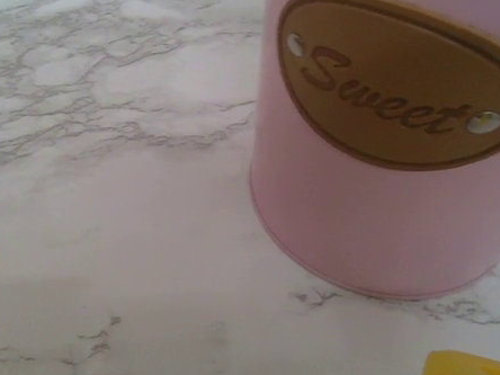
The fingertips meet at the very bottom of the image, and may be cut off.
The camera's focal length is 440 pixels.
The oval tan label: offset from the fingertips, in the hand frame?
Right by 4.1 cm; up by 5.5 cm; forward by 2.3 cm
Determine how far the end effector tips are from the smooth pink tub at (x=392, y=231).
Around 6.8 cm
